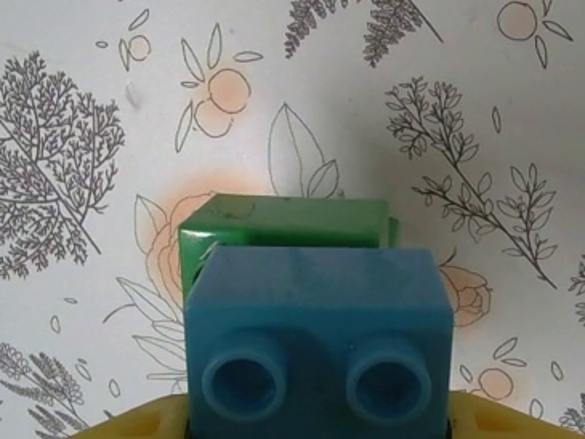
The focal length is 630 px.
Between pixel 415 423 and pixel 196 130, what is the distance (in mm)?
99

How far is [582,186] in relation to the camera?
5.43 inches

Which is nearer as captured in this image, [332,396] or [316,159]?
[332,396]

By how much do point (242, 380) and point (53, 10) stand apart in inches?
4.59

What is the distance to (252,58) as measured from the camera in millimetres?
145

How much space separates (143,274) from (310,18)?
0.263ft

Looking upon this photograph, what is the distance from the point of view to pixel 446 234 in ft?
0.48

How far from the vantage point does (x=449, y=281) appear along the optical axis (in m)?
0.15

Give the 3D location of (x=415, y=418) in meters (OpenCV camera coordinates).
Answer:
(0.015, 0.024, 0.075)

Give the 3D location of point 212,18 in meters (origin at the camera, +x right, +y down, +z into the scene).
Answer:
(-0.019, -0.047, 0.144)

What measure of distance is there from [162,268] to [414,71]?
0.08 metres

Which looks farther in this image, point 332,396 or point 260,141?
point 260,141

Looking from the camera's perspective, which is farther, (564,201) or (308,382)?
(564,201)

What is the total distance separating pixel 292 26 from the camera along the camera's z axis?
141mm

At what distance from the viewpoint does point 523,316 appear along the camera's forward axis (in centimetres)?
15.0

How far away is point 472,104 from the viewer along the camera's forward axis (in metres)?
0.14

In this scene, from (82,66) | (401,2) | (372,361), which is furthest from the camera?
(82,66)

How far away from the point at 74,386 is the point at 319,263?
129 millimetres

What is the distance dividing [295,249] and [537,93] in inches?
3.01

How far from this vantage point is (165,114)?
0.15m

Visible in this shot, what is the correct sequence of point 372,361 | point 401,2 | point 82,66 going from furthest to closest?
point 82,66 > point 401,2 > point 372,361

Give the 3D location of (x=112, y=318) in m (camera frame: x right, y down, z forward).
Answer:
(-0.050, 0.027, 0.176)

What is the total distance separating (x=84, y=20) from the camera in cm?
15.1
